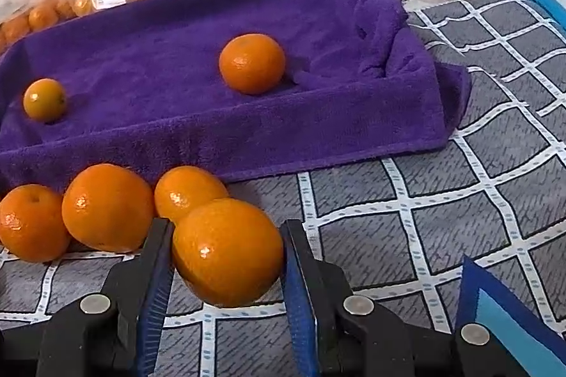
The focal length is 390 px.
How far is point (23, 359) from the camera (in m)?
0.06
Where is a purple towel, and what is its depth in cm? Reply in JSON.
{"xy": [363, 91], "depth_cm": 17.2}
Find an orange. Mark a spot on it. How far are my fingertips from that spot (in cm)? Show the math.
Where the fingertips would meet: at (230, 239), depth ≈ 12.9 cm
Orange: at (227, 250), depth ≈ 9.7 cm
Ahead = object depth - fingertip depth = 9.7 - 12.9 = -3.2 cm
Right of the fingertips ≈ -0.1 cm
Down from the fingertips ≈ -0.6 cm
Straight-line distance = √(ahead² + right² + down²) = √((-3.2)² + (-0.1)² + (-0.6)²) = 3.3 cm
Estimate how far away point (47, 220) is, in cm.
17.1
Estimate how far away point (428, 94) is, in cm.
16.7
